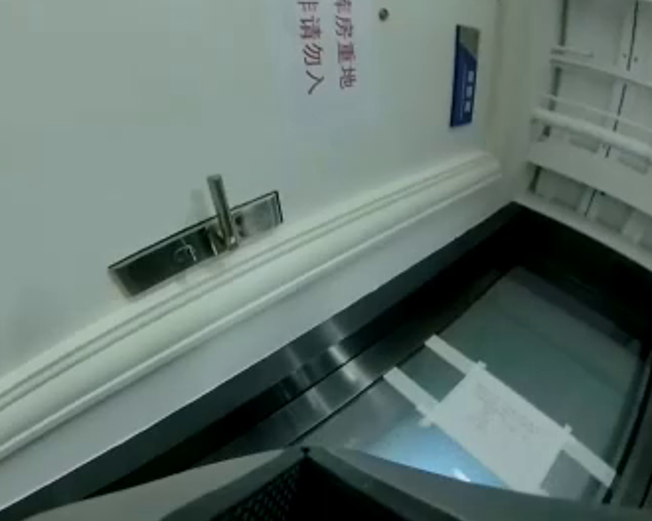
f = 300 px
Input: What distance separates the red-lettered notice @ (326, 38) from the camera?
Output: About 491mm from the camera.
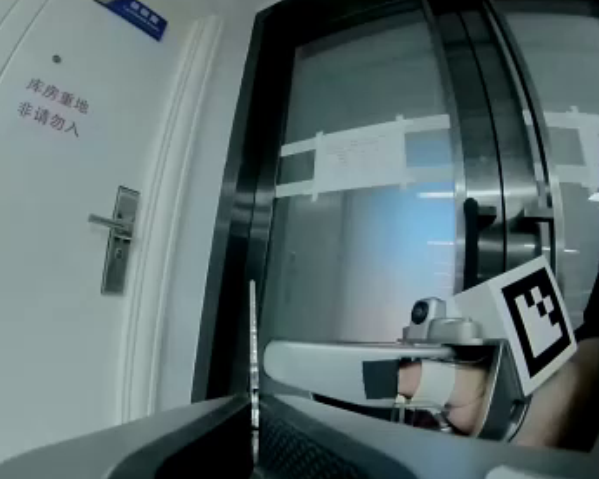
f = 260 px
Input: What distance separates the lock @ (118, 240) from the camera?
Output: About 653mm from the camera.
